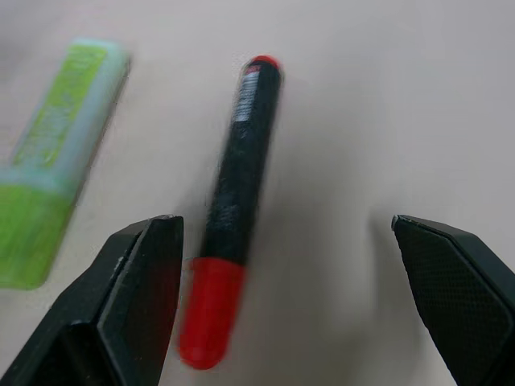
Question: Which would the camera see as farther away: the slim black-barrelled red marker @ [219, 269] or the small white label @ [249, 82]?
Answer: The small white label.

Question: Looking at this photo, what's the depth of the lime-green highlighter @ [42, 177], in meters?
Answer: 0.104 meters.

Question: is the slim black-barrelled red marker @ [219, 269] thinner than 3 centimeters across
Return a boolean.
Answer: True

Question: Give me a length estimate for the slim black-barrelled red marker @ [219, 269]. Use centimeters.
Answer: 11.1 centimeters.

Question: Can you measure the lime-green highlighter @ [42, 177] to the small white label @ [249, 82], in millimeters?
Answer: 80 millimeters.

